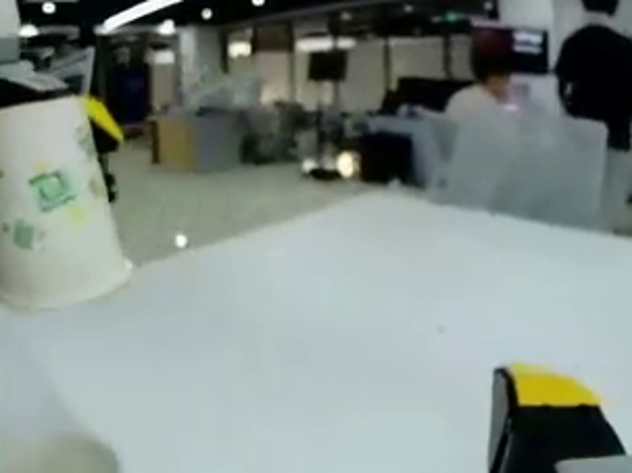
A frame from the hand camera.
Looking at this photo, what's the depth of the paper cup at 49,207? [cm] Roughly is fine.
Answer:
15
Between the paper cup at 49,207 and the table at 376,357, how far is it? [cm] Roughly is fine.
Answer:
45
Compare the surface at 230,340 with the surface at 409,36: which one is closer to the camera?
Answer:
surface at 230,340
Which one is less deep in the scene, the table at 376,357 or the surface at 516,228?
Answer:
table at 376,357
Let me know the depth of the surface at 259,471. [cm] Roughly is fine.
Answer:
35
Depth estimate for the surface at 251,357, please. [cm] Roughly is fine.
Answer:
52
